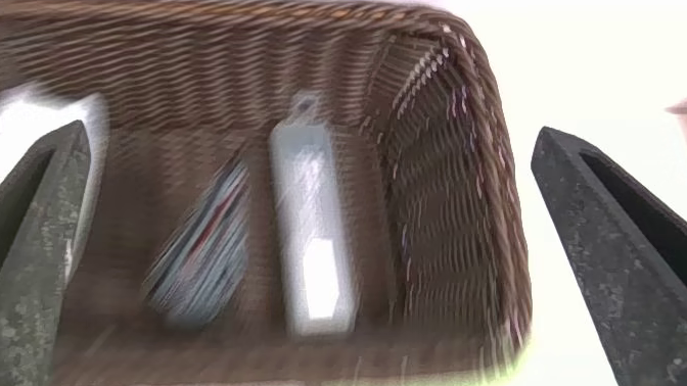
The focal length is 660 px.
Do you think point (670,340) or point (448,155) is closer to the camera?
point (670,340)
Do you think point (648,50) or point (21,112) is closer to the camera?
point (21,112)
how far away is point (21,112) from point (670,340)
approx. 36.9 cm
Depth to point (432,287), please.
approx. 39.3 cm
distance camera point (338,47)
approx. 39.1 cm
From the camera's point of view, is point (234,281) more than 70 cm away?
no
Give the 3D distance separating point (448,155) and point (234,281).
approx. 14.8 cm
